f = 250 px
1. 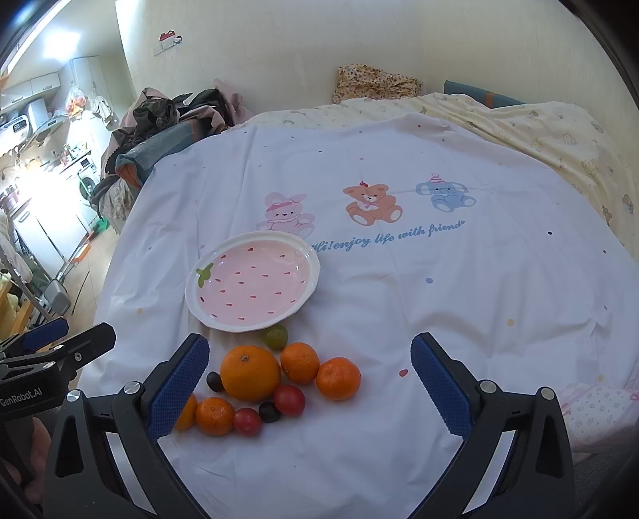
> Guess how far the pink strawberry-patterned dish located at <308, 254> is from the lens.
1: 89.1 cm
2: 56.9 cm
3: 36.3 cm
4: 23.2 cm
3
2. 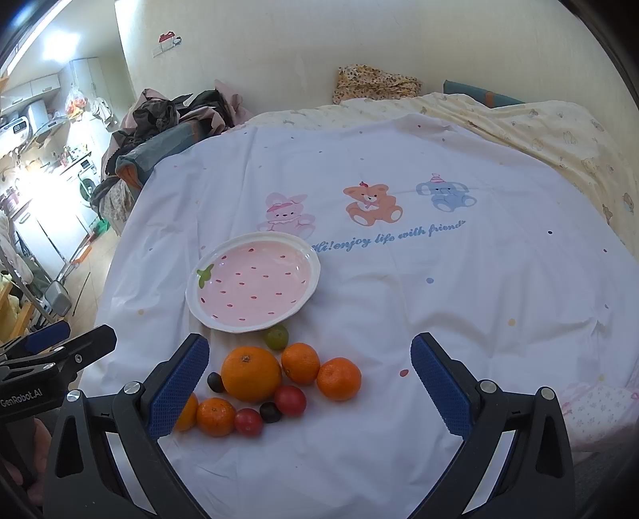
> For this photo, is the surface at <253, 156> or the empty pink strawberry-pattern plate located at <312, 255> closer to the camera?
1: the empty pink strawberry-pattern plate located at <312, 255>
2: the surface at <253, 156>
1
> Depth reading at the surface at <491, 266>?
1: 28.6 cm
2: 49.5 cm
1
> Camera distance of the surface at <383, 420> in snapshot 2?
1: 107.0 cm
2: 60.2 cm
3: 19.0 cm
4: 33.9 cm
3
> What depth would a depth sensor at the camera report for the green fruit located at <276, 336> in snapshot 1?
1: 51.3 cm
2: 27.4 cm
2
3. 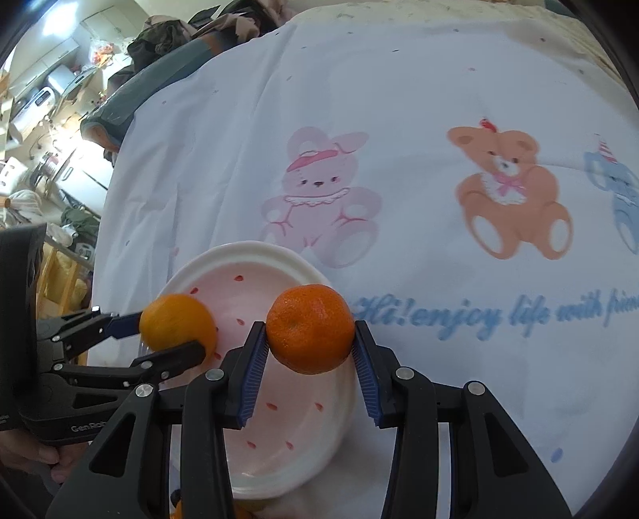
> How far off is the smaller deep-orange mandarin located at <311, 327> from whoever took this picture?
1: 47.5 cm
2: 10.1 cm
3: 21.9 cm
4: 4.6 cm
2
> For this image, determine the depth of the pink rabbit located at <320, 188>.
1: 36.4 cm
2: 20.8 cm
2
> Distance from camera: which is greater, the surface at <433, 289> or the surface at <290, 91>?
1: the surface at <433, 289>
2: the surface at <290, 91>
2
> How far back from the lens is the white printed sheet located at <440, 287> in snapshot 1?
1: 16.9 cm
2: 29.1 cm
2
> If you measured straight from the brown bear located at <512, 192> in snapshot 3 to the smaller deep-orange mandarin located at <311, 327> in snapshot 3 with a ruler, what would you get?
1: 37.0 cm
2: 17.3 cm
2
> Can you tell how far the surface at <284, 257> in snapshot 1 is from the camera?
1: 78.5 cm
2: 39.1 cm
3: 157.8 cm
2
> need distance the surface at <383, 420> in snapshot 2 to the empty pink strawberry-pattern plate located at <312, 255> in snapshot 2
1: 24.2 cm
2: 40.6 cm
1
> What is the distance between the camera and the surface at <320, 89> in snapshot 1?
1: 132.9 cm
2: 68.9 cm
1
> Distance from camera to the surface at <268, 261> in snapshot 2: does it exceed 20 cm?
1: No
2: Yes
2
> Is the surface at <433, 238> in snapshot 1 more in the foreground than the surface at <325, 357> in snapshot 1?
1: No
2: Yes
1
